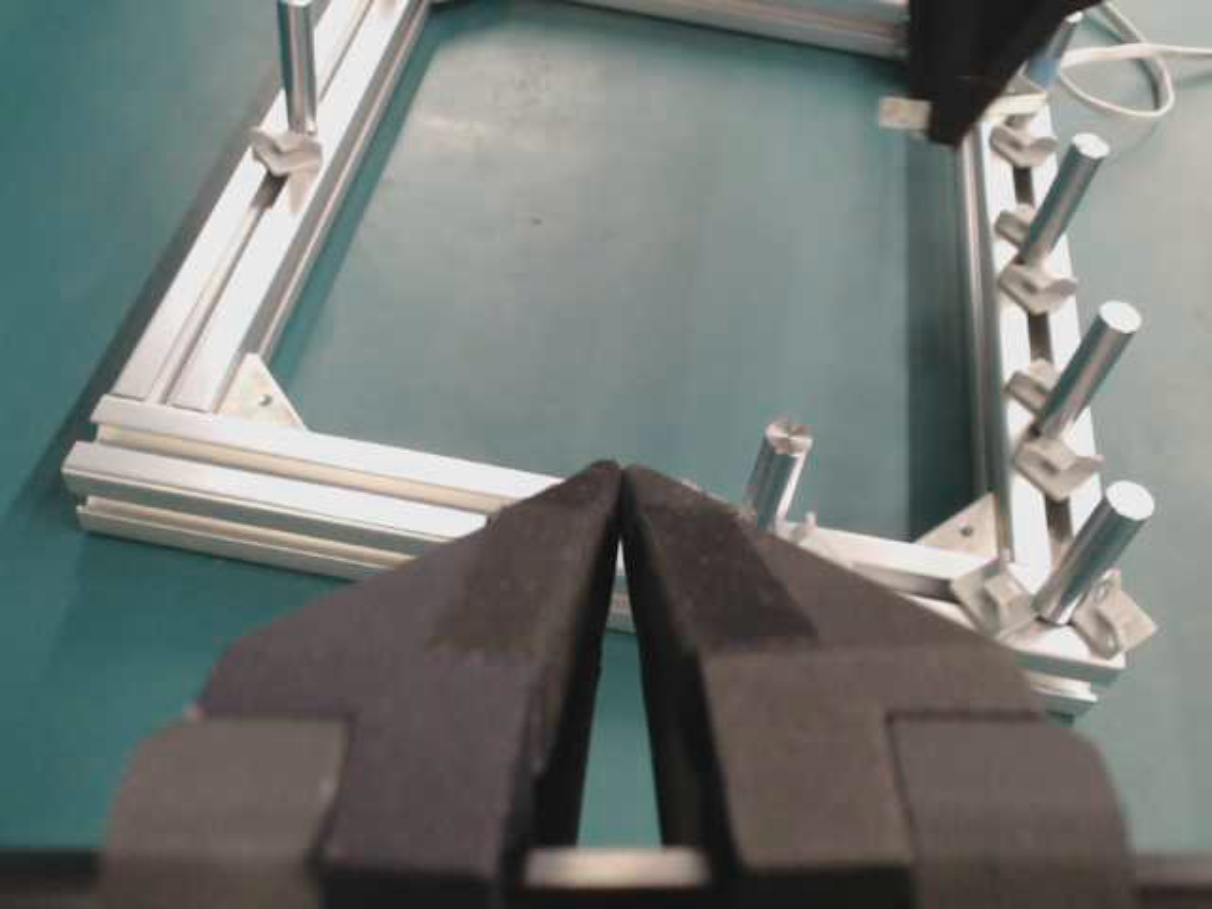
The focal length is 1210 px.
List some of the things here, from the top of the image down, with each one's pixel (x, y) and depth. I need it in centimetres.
white cable: [1135, 44]; 61.7 cm
silver metal rod: [1042, 69]; 47.4 cm
silver metal rod: [300, 95]; 43.8 cm
silver metal rod: [1087, 152]; 40.1 cm
silver metal rod: [1114, 326]; 34.9 cm
silver metal rod: [991, 434]; 40.3 cm
aluminum profile frame: [196, 445]; 35.7 cm
silver metal rod: [784, 447]; 30.9 cm
silver metal rod: [1123, 508]; 30.6 cm
silver metal clip: [993, 597]; 34.3 cm
silver metal clip: [1106, 618]; 34.1 cm

